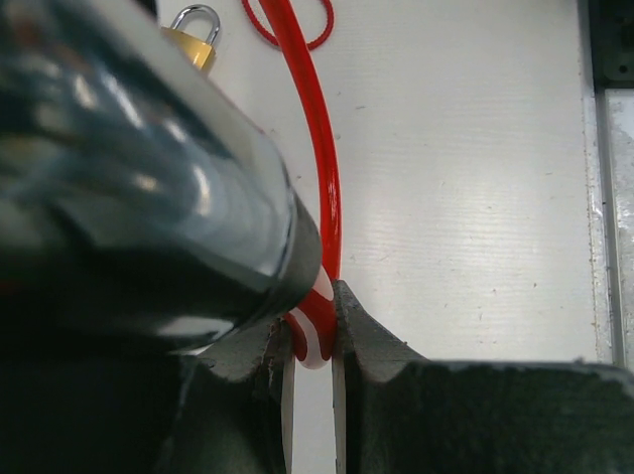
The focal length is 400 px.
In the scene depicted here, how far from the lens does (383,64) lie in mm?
310

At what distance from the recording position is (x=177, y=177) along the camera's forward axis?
5.4 centimetres

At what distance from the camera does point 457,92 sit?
30.4 cm

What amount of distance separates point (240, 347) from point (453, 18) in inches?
12.85

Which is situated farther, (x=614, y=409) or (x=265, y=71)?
(x=265, y=71)

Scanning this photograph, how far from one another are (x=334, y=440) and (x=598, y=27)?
1.198 feet

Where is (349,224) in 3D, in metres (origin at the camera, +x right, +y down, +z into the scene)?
(0.024, -0.009, 0.294)

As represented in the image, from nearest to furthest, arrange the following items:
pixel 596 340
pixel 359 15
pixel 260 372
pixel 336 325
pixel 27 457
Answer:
pixel 27 457 → pixel 260 372 → pixel 336 325 → pixel 596 340 → pixel 359 15

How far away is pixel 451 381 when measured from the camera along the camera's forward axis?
0.107ft

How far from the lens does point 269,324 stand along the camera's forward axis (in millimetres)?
98

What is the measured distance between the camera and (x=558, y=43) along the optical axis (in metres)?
0.30

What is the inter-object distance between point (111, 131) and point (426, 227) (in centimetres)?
26.5

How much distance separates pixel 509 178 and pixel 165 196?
292mm

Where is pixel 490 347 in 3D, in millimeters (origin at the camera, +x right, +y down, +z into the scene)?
(122, 78, 276)

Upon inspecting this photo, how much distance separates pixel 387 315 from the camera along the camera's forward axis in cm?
28.3

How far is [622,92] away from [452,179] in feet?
0.48

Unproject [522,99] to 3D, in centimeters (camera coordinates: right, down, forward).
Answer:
(15.7, -10.5, 30.0)

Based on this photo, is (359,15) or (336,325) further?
(359,15)

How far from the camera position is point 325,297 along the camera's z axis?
10.7 cm

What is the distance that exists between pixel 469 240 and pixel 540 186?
0.220ft

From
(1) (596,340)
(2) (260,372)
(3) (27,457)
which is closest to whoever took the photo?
(3) (27,457)

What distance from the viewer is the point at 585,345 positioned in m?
0.27

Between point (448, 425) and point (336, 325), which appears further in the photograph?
point (336, 325)
